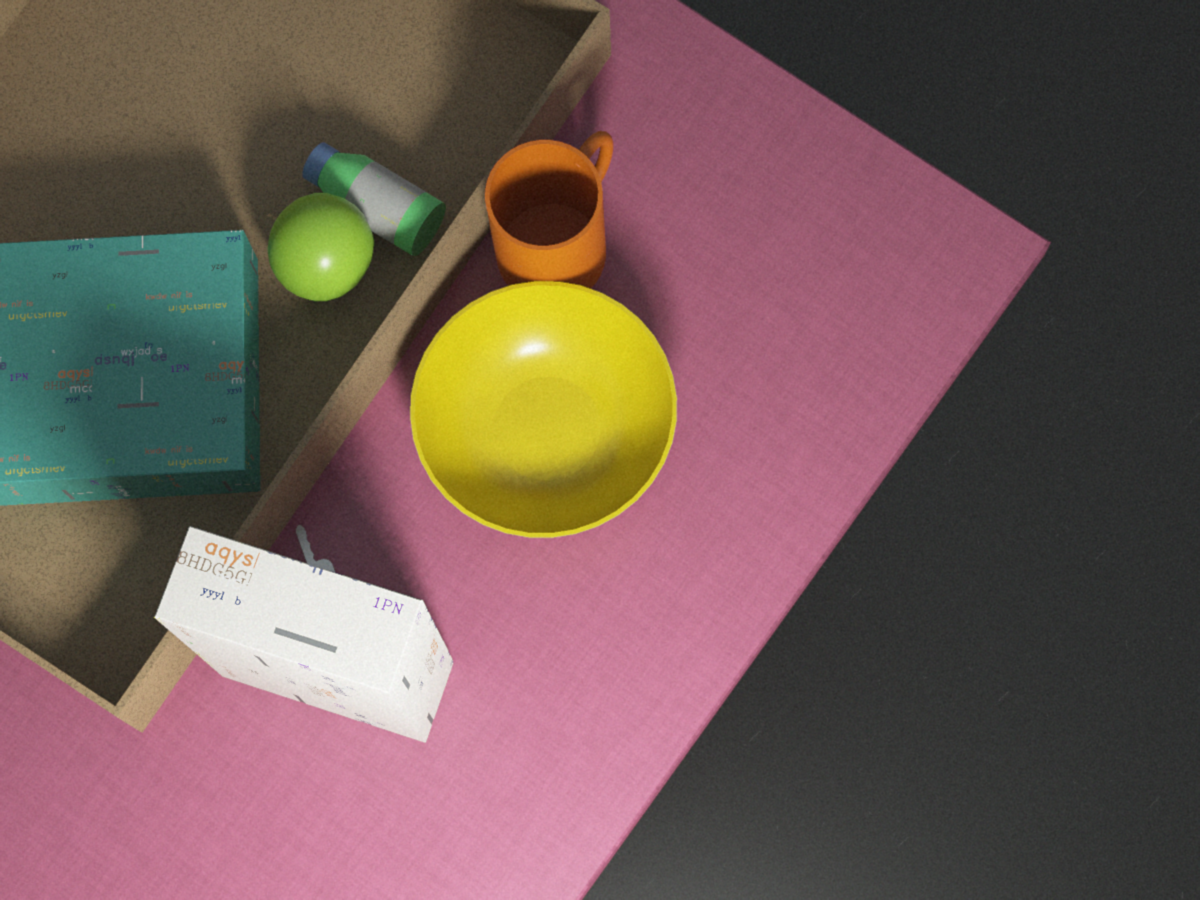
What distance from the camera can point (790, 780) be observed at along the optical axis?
2378 millimetres

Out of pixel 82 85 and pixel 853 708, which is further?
pixel 853 708

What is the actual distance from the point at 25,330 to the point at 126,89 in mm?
223

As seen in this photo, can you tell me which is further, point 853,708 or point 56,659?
point 853,708

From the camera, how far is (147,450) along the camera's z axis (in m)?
1.508

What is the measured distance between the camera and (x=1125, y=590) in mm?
2424

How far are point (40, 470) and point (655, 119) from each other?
1.677 ft

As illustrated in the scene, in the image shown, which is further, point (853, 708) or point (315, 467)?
point (853, 708)

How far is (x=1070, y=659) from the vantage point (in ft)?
7.891

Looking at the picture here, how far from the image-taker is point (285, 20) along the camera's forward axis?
1658 millimetres

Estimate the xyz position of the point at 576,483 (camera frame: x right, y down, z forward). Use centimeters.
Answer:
(-1.7, 2.4, 155.7)

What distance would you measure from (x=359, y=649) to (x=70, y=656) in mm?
318

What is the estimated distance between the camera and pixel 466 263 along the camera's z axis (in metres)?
1.607

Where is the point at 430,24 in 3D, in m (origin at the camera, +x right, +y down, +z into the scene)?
(-0.127, -0.318, 1.655)

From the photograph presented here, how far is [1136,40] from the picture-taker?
259.4 cm

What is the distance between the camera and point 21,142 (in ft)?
5.371

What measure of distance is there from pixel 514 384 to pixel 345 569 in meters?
0.178
